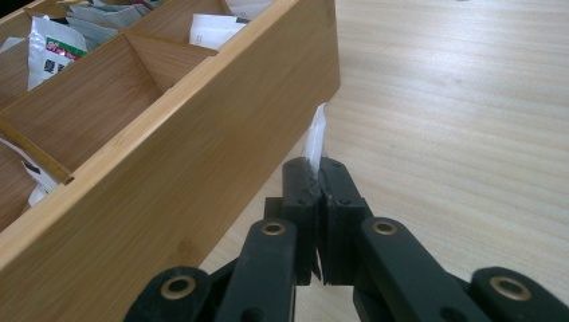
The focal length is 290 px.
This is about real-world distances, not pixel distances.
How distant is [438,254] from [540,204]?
0.172 feet

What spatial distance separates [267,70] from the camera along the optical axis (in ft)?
0.438

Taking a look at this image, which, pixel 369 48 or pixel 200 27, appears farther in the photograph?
pixel 369 48

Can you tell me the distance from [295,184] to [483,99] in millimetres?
149

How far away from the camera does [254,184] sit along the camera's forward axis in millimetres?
157

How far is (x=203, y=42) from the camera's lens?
0.171 metres

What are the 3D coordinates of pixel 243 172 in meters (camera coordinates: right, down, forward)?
(-0.020, 0.006, 0.146)

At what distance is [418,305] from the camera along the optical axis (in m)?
0.047

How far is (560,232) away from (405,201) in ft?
0.198

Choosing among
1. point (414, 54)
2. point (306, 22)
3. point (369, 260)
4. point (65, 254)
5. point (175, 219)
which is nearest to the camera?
point (369, 260)

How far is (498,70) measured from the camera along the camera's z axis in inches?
7.25

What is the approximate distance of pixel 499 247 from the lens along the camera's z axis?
0.401 ft

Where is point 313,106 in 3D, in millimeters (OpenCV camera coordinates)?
(18, -33, 180)

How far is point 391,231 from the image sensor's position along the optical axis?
69mm

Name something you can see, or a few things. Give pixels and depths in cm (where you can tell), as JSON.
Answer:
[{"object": "thin white paper sachet", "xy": [316, 138]}, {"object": "box", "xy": [203, 153], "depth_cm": 11.9}]

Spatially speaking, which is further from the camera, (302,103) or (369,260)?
(302,103)

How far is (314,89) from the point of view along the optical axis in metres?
0.175

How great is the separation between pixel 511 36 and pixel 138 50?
9.50 inches
